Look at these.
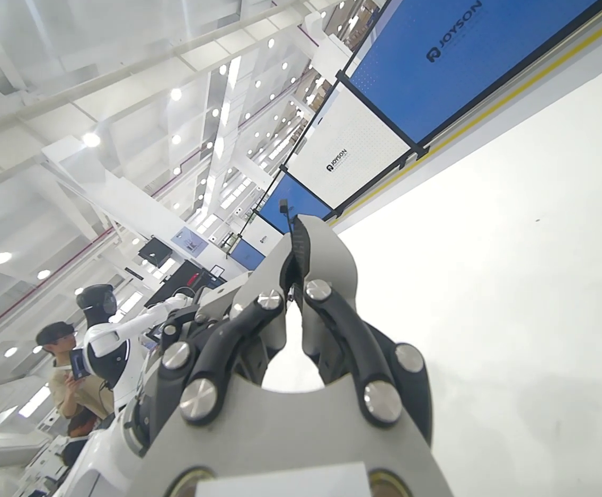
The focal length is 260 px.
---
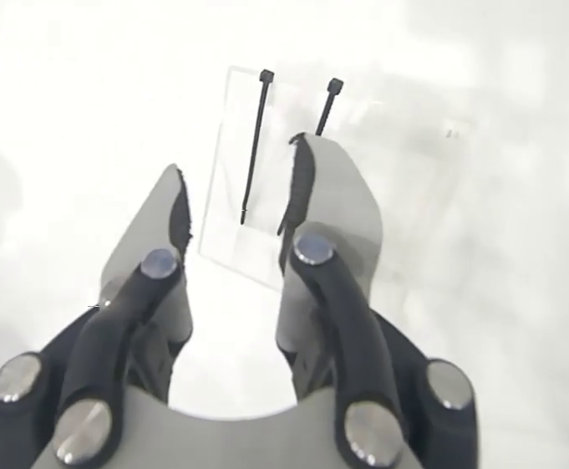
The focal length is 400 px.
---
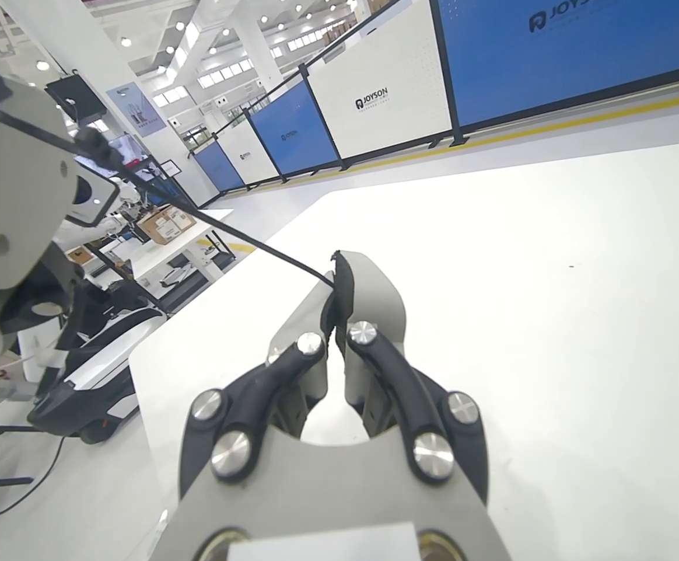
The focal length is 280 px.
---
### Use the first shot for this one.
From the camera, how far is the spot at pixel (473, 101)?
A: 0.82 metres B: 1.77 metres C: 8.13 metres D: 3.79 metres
B: 1.77 metres

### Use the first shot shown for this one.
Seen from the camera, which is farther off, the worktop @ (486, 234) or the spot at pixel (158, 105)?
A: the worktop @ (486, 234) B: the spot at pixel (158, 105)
B: the spot at pixel (158, 105)

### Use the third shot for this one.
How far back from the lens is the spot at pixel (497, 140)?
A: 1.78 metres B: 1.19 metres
A: 1.78 metres

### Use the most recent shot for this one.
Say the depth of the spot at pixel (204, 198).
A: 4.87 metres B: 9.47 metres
A: 4.87 metres

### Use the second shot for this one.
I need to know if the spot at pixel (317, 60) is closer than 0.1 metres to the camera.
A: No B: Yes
A: No

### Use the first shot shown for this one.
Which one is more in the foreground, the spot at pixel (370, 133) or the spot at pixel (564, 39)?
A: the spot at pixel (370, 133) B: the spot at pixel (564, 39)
B: the spot at pixel (564, 39)

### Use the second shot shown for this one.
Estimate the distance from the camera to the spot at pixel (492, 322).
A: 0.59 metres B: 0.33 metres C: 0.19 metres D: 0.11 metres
C: 0.19 metres

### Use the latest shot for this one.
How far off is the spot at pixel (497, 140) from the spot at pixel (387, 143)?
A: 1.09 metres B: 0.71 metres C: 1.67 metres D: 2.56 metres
A: 1.09 metres

